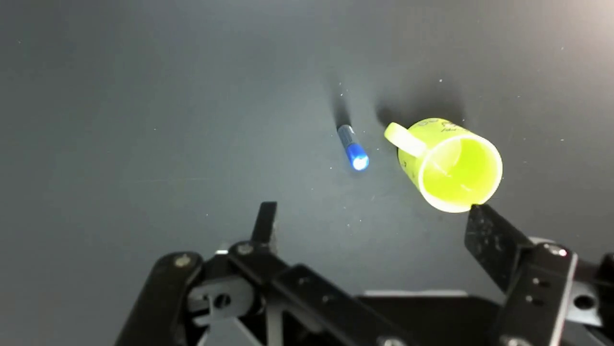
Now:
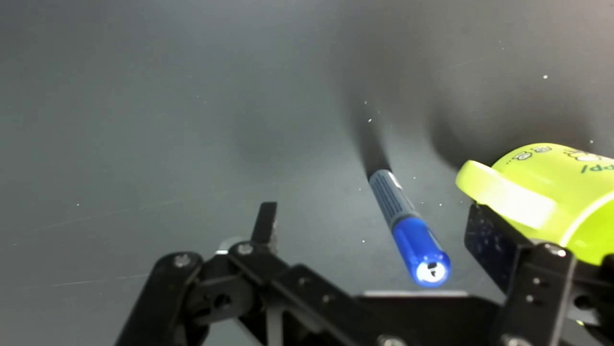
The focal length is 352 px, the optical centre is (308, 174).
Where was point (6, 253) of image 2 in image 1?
[100, 156]
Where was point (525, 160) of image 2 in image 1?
[423, 126]
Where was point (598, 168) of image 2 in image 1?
[449, 129]
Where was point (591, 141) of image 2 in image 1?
[463, 120]
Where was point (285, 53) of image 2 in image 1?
[295, 48]
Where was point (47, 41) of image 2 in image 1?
[151, 23]
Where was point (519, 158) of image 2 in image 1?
[420, 125]
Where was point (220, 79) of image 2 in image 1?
[255, 59]
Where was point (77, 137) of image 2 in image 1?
[161, 85]
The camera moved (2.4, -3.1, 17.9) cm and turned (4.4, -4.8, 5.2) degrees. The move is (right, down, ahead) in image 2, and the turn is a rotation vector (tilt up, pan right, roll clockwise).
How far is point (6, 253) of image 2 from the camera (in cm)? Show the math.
In image 1: (100, 156)
Lens distortion: small
With the camera's turn undone = (100, 156) rotated by (-4.4, 4.8, -5.2) degrees = (138, 200)
Disparity in x = 138 - 6 = 132 px
Pixels from centre = 138 - 308 = -170 px
Depth = (focal length * move right - pixels from centre * move ahead) / disparity = (352 * 2.4 - (-170) * 17.9) / 132 = (844.8 - (-3043)) / 132 = 3887.8 / 132 = 29.5 cm
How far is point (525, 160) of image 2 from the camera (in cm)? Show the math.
In image 1: (423, 126)
Lens distortion: small
With the camera's turn undone = (423, 126) rotated by (-4.4, 4.8, -5.2) degrees = (452, 140)
Disparity in x = 452 - 525 = -73 px
Pixels from centre = 452 - 308 = 144 px
Depth = (focal length * move right - pixels from centre * move ahead) / disparity = (352 * 2.4 - 144 * 17.9) / (-73) = (844.8 - 2577.6) / (-73) = -1732.8 / (-73) = 23.7 cm
